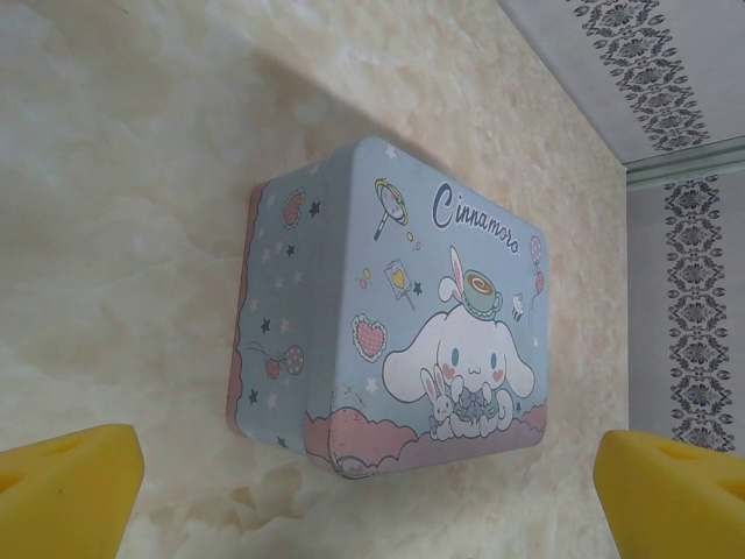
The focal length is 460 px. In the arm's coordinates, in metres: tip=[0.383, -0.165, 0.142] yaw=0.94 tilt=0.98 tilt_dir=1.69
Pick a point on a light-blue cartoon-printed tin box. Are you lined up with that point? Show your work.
Light-blue cartoon-printed tin box: at (391, 332)
Spot straight below the gripper: (129, 401)
Error right in the image ≈ 0.067 m
Error up in the image ≈ 0.028 m
Image right, in the arm's axes = (cos(yaw), sin(yaw)) = (cos(0.94), sin(0.94)) = (0.590, 0.808)
Image up, in the arm's axes = (-sin(yaw), cos(yaw)) = (-0.808, 0.590)
Move = error right * image right + error up * image up = 0.067 * (0.590, 0.808) + 0.028 * (-0.808, 0.590) = (0.017, 0.071) m
Goal = tip + move = (0.383, -0.165) + (0.017, 0.071) = (0.400, -0.094) m
Length of the move = sqrt(0.017^2 + 0.071^2) = 0.073 m
Lined up (within 0.02 m)? 0.073 >= 0.02, so no
